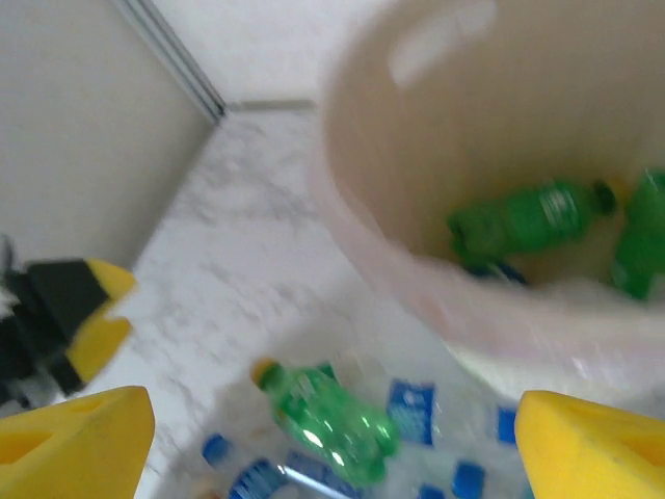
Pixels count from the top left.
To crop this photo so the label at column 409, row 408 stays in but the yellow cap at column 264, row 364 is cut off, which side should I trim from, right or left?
Left.
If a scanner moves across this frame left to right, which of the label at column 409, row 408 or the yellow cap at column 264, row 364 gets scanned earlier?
The yellow cap.
